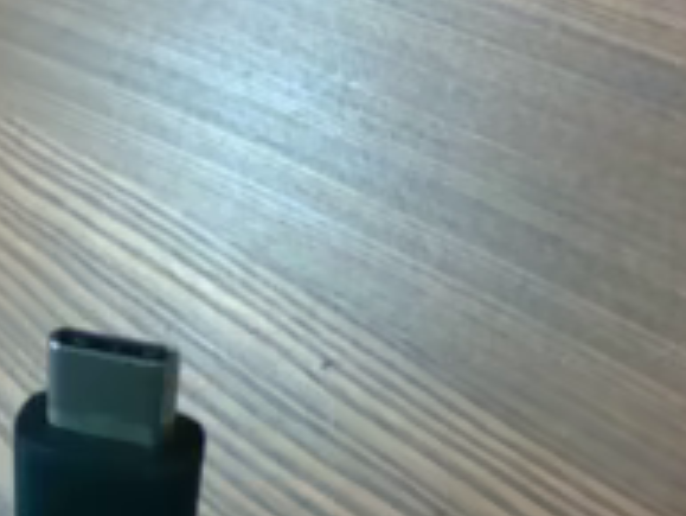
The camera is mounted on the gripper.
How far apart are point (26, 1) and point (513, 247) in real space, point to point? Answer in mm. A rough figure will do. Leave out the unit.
241
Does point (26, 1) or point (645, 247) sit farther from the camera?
point (26, 1)
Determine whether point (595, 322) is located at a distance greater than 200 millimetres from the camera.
yes
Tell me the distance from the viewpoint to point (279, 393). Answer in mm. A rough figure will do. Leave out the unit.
405
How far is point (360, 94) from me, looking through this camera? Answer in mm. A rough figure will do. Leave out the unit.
429
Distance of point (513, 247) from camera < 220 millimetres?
no
